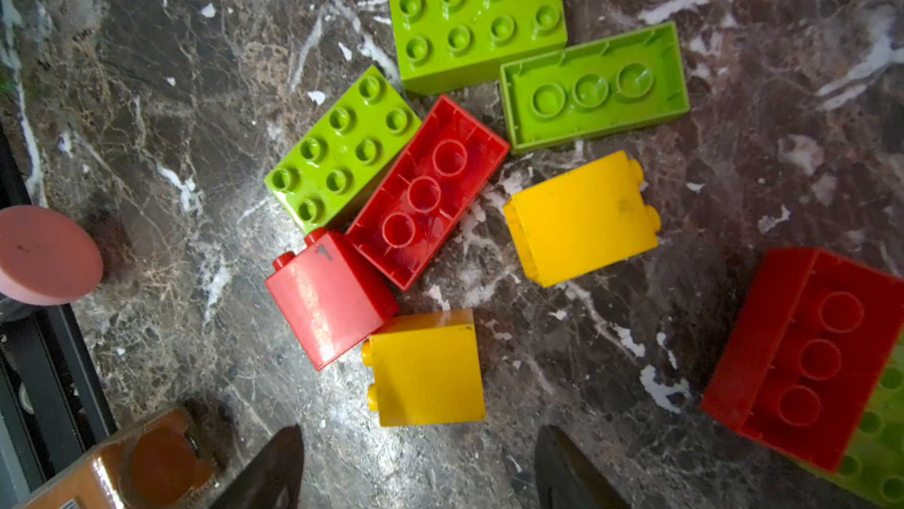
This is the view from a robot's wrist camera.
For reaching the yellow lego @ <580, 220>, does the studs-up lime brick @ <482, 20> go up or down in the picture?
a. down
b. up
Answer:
a
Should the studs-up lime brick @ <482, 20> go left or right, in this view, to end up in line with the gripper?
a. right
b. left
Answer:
b
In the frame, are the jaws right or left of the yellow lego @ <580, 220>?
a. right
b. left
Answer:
b
